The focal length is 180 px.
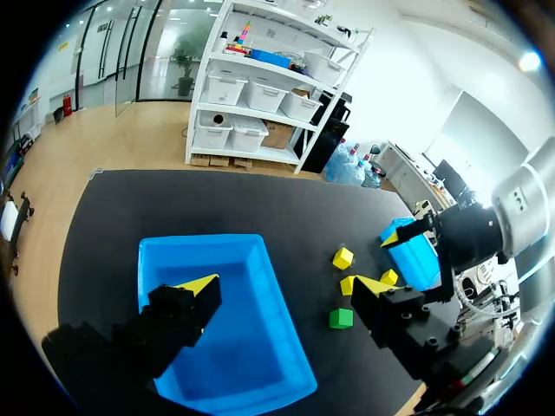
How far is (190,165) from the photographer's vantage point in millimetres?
1392

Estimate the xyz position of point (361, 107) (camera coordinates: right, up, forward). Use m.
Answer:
(1.013, 1.411, 2.015)

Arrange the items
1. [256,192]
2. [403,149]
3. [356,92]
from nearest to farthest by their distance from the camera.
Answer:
[256,192]
[356,92]
[403,149]

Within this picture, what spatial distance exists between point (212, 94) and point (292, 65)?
2.214ft

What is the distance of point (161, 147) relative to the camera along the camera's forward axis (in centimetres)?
138.3

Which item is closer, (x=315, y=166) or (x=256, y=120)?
(x=256, y=120)

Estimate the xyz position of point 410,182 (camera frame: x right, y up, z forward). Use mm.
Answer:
(2193, 516, 2642)

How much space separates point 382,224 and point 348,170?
4.413 feet

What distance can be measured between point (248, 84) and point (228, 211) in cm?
135.4

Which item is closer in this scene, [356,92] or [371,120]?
[356,92]

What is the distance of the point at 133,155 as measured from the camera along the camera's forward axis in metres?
1.171

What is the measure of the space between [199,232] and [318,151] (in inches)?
69.13

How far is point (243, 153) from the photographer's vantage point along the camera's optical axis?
151.9 centimetres

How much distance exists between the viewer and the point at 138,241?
229 millimetres

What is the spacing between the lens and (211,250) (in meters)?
0.234

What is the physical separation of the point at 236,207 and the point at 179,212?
0.115m

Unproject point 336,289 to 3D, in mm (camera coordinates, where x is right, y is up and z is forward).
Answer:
(100, -151, 325)

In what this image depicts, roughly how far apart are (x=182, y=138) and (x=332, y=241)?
74.07 inches

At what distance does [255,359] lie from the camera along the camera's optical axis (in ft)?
0.630

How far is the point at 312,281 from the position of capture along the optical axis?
0.318 metres

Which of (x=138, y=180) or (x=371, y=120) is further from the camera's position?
(x=371, y=120)

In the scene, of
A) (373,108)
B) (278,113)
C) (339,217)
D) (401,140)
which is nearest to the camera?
(339,217)

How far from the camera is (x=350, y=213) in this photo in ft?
1.686
